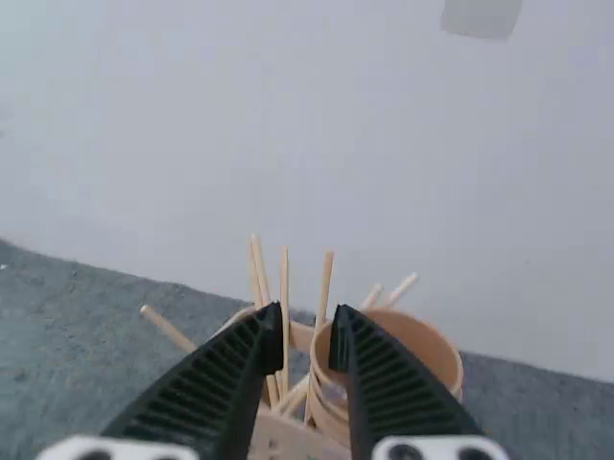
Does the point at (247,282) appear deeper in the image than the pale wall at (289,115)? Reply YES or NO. YES
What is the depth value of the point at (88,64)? 0.454 m
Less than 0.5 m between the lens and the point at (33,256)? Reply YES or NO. NO
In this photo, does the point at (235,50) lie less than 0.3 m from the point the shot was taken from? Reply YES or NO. NO
